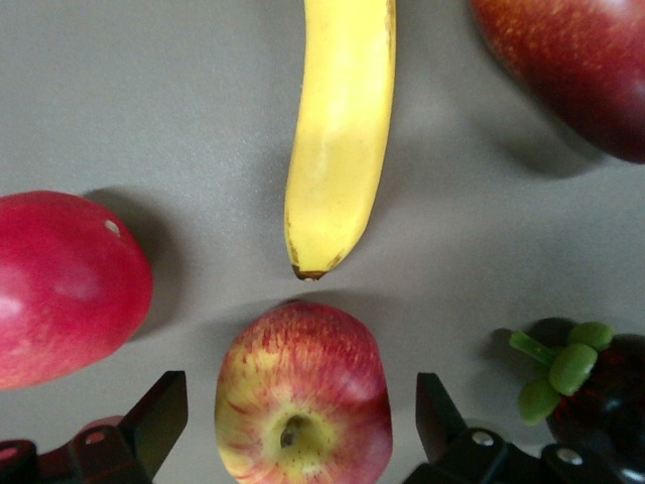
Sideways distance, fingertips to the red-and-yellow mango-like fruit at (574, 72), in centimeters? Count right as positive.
9.3
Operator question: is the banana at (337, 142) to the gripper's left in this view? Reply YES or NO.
NO
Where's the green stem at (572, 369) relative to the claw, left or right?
right
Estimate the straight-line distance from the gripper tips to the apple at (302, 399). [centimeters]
3.2
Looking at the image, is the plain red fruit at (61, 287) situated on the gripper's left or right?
left
